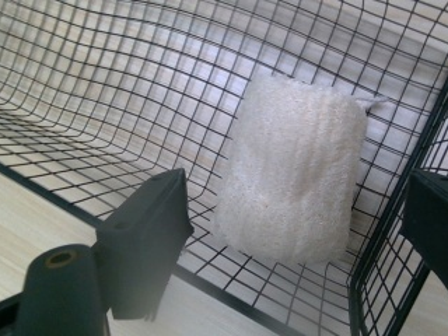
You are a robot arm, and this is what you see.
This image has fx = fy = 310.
The pale rough loofah sponge is roughly 2.2 inches across.
